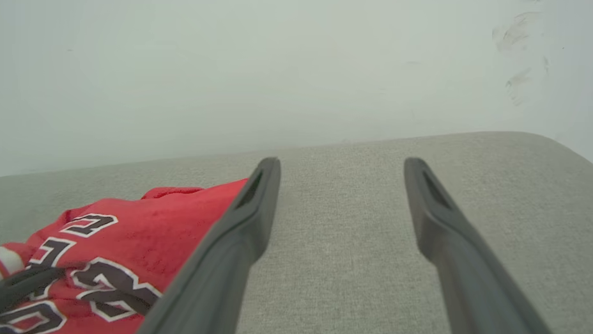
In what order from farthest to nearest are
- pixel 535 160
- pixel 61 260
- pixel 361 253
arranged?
1. pixel 535 160
2. pixel 361 253
3. pixel 61 260

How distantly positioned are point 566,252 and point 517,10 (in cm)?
45.0

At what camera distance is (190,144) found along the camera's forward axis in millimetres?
705

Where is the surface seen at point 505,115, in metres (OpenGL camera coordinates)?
(0.425, 0.104, -0.579)

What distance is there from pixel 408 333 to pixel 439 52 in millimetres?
495

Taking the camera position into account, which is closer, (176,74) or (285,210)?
(285,210)

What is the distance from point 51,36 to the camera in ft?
2.031

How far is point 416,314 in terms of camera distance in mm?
222

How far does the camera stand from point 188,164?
48.4 cm

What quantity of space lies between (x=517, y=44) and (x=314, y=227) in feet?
1.695

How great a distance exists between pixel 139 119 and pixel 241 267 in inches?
27.47

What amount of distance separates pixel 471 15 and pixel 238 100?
0.463 m

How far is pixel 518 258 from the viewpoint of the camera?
244 mm

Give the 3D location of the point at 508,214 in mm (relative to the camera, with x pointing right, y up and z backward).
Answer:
(208, -48, -285)

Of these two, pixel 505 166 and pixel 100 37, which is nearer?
pixel 505 166

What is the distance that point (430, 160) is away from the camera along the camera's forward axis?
0.384 m

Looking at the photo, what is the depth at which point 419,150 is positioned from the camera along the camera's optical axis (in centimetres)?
41.5

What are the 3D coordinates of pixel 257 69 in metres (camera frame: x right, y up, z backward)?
(-0.073, 0.187, -0.598)

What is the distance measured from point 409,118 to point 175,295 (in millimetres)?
614

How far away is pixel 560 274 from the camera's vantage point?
22.6 centimetres

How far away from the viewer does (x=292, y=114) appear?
0.638m

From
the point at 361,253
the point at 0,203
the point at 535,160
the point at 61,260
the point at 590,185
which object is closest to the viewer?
the point at 61,260

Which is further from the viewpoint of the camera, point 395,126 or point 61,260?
point 395,126
